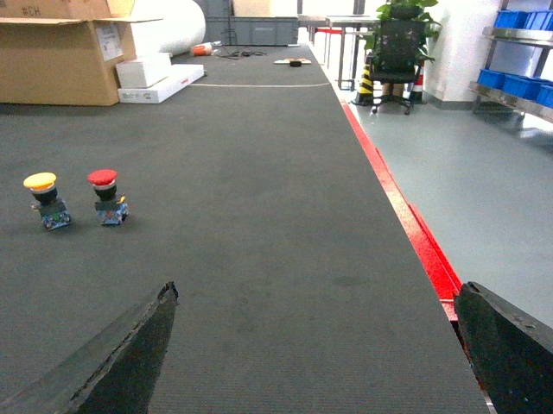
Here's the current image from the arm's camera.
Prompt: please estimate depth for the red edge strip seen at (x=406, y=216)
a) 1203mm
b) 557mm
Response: b

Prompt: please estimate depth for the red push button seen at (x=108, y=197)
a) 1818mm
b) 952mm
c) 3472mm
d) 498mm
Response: d

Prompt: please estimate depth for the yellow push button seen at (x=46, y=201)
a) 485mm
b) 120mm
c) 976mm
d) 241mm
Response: a

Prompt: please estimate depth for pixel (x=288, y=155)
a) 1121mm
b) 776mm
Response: b

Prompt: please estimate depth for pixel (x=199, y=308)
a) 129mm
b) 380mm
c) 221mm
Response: b

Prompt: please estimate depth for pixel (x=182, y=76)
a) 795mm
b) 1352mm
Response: b

